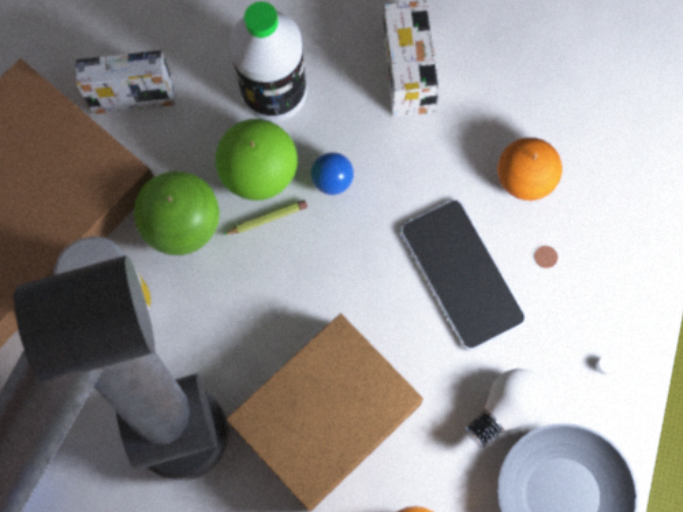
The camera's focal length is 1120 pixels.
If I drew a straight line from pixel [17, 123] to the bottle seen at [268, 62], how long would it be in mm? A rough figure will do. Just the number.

268

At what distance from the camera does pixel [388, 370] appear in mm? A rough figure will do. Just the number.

1024

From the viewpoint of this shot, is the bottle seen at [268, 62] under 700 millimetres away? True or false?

False

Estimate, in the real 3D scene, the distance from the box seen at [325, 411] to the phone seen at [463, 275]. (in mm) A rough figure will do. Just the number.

195

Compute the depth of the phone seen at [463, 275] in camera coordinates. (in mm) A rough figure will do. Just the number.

1089

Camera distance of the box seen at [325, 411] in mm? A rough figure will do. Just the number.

1015

